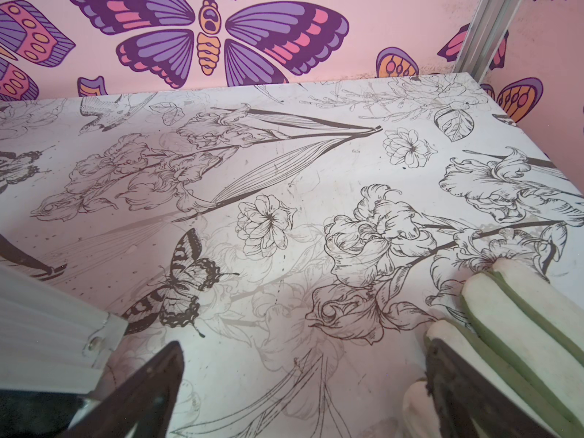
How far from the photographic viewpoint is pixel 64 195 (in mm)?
264

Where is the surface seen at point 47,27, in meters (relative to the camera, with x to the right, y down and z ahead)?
(-0.338, -0.248, 0.353)

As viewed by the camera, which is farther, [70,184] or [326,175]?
[70,184]

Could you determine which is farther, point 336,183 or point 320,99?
point 320,99

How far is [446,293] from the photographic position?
175mm

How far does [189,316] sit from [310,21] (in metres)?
0.382

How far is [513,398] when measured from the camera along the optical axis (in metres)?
0.130

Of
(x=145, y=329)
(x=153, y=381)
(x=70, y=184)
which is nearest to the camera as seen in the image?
(x=153, y=381)

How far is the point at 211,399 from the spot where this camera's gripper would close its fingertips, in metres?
0.092

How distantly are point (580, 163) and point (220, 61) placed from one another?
18.70 inches

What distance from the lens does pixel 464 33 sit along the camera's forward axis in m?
0.359

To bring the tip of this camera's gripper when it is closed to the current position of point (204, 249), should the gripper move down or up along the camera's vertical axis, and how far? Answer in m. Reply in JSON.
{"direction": "up", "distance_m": 0.026}

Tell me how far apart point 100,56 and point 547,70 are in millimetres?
606

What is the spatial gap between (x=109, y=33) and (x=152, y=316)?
392 millimetres

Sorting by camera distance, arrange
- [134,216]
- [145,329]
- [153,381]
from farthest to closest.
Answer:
[134,216] → [145,329] → [153,381]

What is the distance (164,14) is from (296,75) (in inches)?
7.70

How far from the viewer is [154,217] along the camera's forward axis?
23.7 cm

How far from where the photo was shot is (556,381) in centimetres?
13.0

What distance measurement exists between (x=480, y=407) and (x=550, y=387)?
116 millimetres

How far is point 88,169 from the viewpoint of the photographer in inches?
11.27

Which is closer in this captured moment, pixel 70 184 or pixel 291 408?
pixel 291 408

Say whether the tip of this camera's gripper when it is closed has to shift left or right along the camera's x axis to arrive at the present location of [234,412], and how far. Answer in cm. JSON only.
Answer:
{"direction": "left", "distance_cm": 3.9}

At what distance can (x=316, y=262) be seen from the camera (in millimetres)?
197

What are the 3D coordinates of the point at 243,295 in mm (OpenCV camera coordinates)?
(-36, 53, 186)

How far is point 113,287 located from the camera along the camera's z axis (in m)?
0.199

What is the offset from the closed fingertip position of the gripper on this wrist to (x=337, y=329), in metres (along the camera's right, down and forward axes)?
(0.026, 0.021, 0.072)

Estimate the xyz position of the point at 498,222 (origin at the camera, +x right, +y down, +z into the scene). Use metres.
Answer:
(0.181, 0.003, 0.205)
